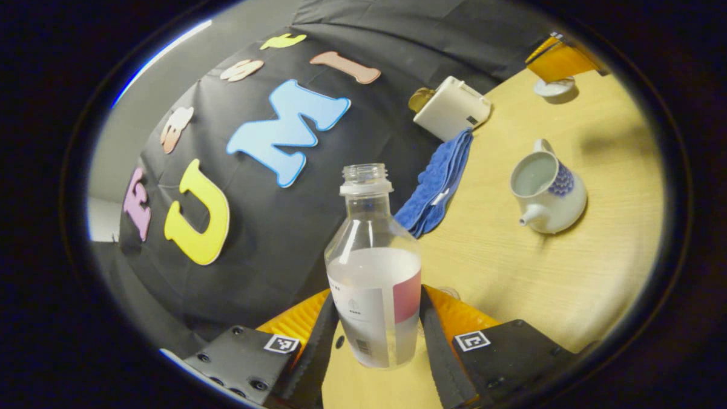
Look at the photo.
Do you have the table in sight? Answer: Yes.
